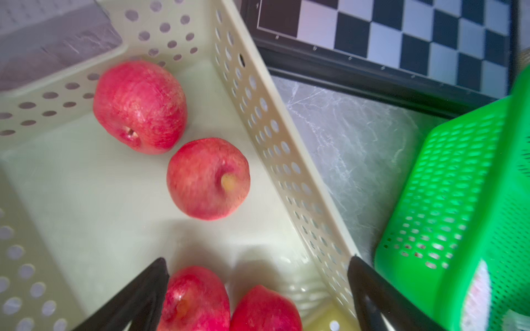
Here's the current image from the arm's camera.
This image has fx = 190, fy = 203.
[request] To tow the beige basket located at (x=91, y=216) closer to the centre of the photo, which side of it should the rope be tied to, left or right?
[reply] Right
[request] If you push the green basket located at (x=459, y=222) toward the centre of the photo, on which side of it are you, right or left?
[reply] Right
